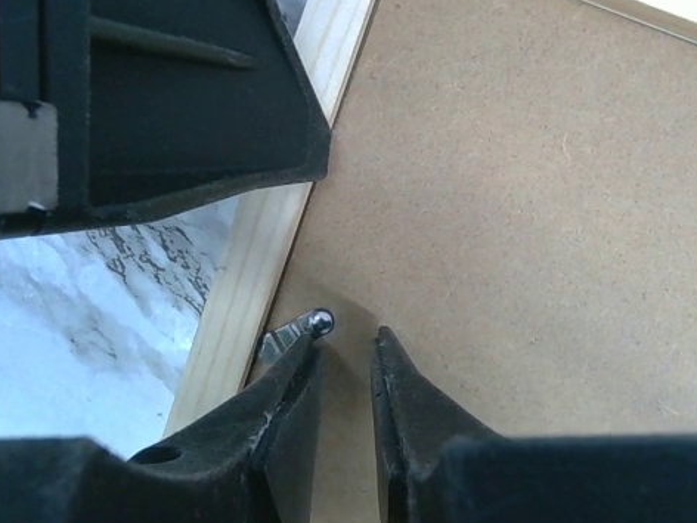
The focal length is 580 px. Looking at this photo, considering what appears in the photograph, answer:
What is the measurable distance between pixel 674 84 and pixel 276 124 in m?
0.104

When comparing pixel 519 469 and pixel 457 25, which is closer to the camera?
pixel 519 469

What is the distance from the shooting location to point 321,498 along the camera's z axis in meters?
0.161

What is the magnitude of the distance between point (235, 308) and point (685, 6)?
0.130m

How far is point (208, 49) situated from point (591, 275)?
11.0 cm

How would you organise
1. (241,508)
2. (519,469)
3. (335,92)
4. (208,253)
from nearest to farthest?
(519,469) < (241,508) < (335,92) < (208,253)

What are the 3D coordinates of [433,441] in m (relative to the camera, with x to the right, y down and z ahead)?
(0.011, 0.024, 0.077)

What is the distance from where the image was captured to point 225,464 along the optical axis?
69 mm

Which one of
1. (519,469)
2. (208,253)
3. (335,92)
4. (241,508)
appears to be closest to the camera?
(519,469)

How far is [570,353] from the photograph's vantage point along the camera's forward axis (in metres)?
0.152

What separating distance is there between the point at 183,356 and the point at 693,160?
0.147m

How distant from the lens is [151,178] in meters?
0.089

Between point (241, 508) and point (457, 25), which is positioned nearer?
point (241, 508)

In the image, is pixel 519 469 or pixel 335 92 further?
pixel 335 92

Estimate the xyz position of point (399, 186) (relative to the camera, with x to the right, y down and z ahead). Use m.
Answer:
(0.013, -0.019, 0.149)

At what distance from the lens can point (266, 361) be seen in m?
0.115

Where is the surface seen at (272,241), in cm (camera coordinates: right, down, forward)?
(-1.8, -0.5, 14.1)

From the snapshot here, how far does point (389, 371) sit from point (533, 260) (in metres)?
0.062

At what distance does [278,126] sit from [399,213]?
0.045 m

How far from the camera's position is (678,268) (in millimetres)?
149

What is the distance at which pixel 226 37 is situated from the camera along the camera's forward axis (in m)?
0.099

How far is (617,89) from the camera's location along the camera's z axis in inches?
5.72

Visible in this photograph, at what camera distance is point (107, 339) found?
0.541 ft
